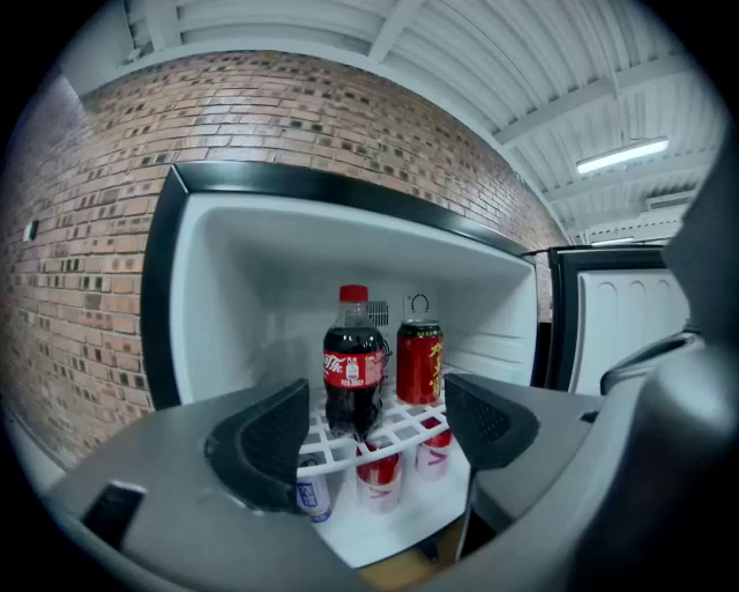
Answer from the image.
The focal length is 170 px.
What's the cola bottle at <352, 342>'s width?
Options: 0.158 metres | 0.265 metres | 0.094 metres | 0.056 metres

0.056 metres

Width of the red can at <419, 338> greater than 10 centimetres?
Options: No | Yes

No

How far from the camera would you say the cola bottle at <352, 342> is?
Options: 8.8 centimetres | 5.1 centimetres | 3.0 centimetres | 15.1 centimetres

15.1 centimetres

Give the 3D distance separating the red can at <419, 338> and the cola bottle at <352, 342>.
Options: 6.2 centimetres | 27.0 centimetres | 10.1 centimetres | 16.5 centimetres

10.1 centimetres

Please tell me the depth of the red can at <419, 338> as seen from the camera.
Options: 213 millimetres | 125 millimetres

213 millimetres

